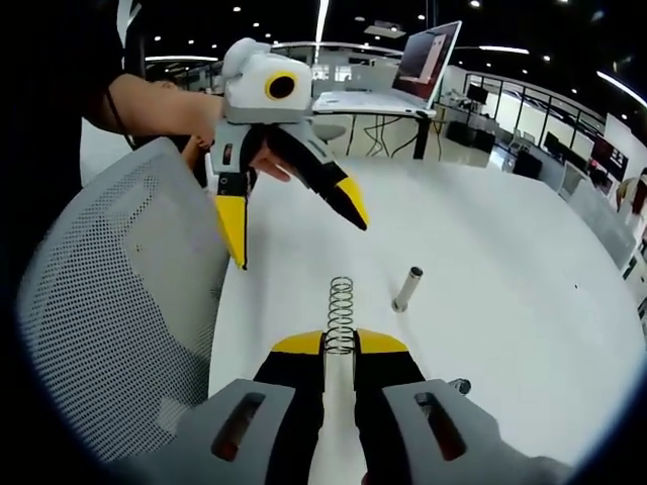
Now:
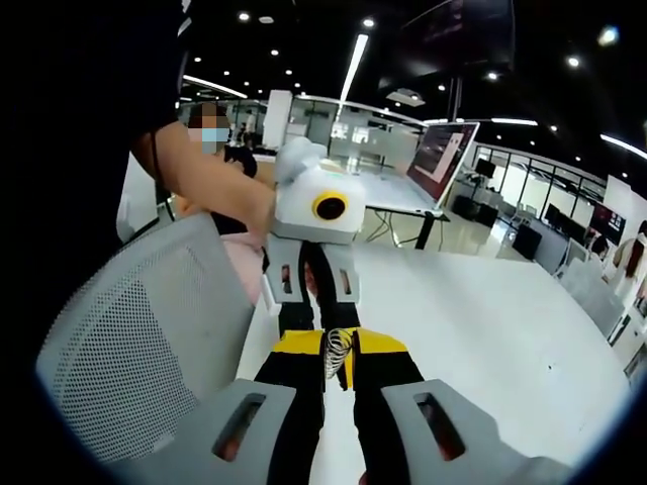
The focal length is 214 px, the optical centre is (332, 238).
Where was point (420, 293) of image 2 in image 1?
[424, 197]
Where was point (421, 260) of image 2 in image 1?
[420, 169]
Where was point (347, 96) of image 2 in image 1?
[322, 36]
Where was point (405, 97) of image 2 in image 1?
[384, 30]
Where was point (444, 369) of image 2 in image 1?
[466, 277]
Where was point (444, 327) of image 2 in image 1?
[457, 232]
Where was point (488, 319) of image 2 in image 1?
[504, 226]
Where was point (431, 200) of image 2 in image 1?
[421, 102]
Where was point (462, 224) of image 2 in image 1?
[460, 149]
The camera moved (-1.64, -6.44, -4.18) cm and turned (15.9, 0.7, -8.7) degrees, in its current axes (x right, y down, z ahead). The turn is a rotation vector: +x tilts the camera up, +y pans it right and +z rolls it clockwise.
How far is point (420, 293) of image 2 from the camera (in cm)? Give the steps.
Same point in image 1: (424, 197)
Lens distortion: too large to triangulate
Depth ~ 43.1 cm
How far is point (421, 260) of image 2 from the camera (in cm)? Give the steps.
Same point in image 1: (420, 169)
Lens distortion: too large to triangulate
Depth ~ 57.2 cm
